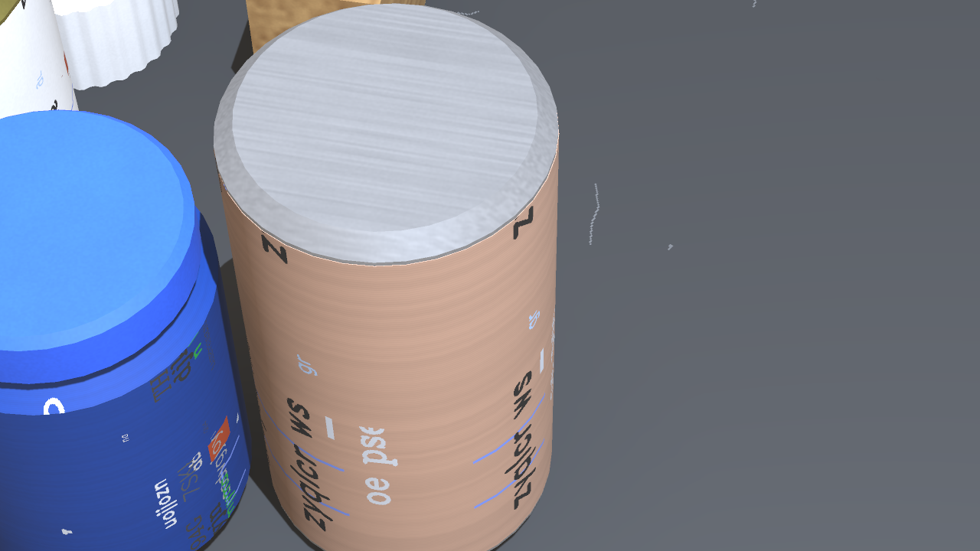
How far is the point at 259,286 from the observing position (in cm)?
40.6

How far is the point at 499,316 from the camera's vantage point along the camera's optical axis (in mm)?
408

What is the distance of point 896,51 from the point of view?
574 mm

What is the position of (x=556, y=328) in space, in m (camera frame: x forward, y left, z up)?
(0.519, -0.016, -0.013)

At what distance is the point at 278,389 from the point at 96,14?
0.16 m

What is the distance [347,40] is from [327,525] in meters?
0.12

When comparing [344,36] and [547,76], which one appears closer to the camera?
[344,36]

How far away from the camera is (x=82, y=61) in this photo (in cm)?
56.1

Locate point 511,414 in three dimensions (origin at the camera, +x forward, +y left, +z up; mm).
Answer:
(439, -5, -29)

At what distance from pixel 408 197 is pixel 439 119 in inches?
0.78

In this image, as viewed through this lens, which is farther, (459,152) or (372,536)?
(372,536)

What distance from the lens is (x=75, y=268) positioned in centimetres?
41.1

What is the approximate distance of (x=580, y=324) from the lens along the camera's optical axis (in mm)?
519

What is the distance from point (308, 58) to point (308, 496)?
4.12 inches

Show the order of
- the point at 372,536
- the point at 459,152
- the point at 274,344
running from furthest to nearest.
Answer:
the point at 372,536
the point at 274,344
the point at 459,152

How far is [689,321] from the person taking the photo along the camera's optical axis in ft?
1.71

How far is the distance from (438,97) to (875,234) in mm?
174

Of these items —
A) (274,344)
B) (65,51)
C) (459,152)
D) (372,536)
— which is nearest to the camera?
(459,152)

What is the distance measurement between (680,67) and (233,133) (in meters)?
0.20

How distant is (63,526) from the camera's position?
0.45m

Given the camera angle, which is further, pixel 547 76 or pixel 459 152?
pixel 547 76

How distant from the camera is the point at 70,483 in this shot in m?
0.43

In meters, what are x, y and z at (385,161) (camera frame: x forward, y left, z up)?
(0.392, 0.019, 0.021)
